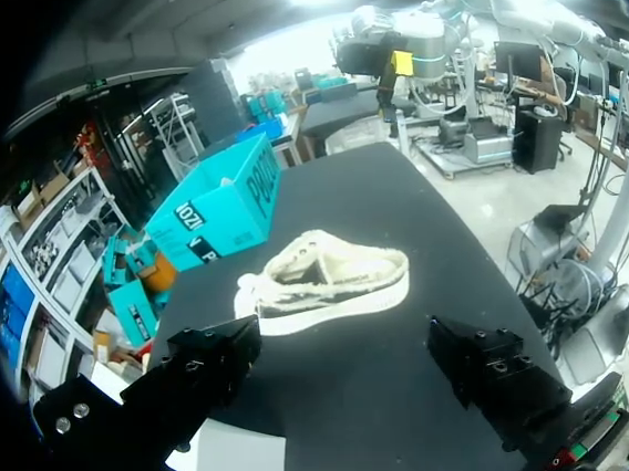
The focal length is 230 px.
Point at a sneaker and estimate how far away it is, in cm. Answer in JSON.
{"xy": [342, 285], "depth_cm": 26.0}
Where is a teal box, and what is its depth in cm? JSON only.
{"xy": [217, 215], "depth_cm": 42.8}
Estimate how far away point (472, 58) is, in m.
1.28
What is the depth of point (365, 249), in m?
0.33
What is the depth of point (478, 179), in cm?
168.1
